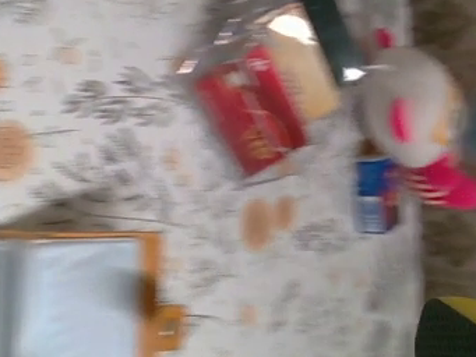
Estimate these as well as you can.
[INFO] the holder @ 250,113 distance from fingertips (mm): 287
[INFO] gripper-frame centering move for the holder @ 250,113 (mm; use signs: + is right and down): [57, 83]
